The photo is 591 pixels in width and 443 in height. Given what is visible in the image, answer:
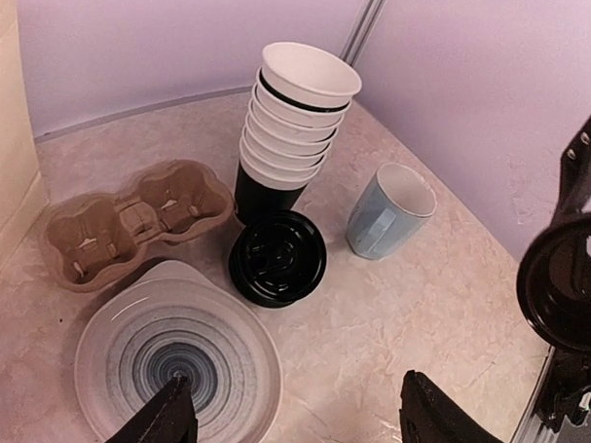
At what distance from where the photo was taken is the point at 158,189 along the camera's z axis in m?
0.372

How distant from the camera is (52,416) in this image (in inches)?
8.45

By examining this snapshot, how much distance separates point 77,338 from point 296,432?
0.226m

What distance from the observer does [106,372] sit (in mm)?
252

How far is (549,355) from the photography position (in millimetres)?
445

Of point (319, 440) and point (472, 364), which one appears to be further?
point (472, 364)

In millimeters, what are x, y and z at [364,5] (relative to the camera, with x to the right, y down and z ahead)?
(154, -479, 649)

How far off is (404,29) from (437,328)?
1.971 feet

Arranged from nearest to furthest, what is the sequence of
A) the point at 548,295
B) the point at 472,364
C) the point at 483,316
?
the point at 548,295
the point at 472,364
the point at 483,316

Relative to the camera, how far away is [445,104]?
643 millimetres

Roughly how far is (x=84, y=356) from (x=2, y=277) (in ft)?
0.452

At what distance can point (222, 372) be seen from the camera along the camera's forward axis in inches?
11.43

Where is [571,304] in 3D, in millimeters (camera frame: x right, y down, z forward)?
(158, 47, 149)

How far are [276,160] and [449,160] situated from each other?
51.9 centimetres

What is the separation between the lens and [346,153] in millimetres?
579

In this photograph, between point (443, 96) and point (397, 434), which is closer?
point (397, 434)

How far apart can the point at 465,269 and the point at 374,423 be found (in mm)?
300

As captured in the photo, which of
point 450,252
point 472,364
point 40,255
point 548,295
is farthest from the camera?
point 450,252

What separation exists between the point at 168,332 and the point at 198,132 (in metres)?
0.308

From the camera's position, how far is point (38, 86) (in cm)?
35.1

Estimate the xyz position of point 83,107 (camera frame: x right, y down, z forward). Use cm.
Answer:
(-32.2, -17.3, 43.4)

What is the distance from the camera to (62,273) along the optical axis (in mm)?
261

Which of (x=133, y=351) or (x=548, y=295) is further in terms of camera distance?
(x=133, y=351)
